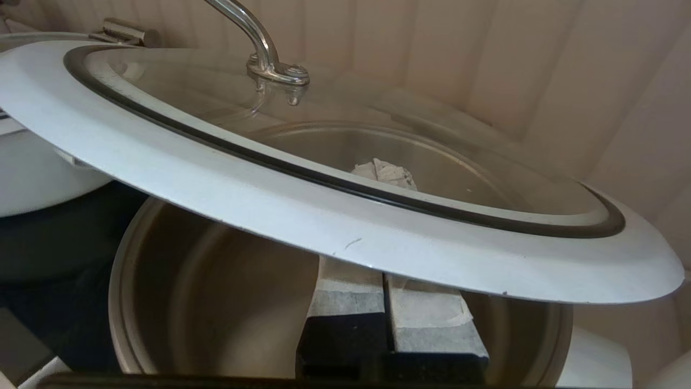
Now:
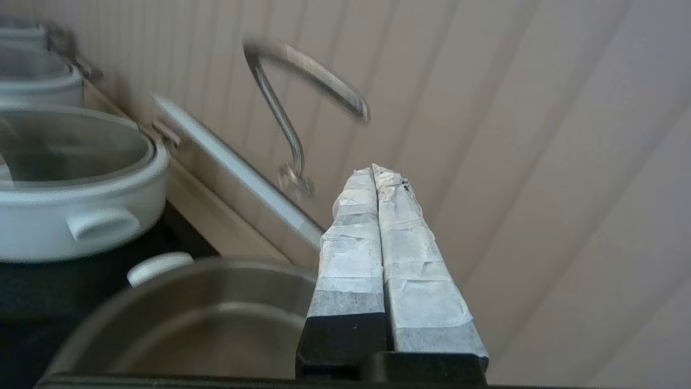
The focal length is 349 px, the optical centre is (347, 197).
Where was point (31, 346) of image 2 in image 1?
[82, 282]
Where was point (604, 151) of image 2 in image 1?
out of view
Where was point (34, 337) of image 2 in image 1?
[82, 274]
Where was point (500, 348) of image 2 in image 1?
[601, 137]
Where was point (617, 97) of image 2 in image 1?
out of view
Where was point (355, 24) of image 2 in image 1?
out of view
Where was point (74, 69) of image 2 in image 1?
out of view
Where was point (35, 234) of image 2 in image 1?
[26, 174]
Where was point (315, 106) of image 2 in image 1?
out of view
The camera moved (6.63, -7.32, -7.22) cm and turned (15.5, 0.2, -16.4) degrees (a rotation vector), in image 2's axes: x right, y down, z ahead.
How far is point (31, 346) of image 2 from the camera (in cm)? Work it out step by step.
In image 1: (82, 282)
Lens distortion: small
Without the rotation = (82, 282) rotated by (-15.5, -0.2, 16.4) degrees = (31, 301)
Shift in y = 301 - 346 = -45 px
Pixels from centre = 301 - 197 = 104 px
Depth = (focal length * move down - pixels from centre * move ahead) / shift = (349 * (-7.32) - 104 * (-7.22)) / (-45) = (-2554.68 - (-750.88)) / (-45) = -1803.8 / (-45) = 40.1 cm
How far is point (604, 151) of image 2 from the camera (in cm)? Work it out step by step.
In image 1: out of view, so can't triangulate
Depth by eye ~ 31.5 cm
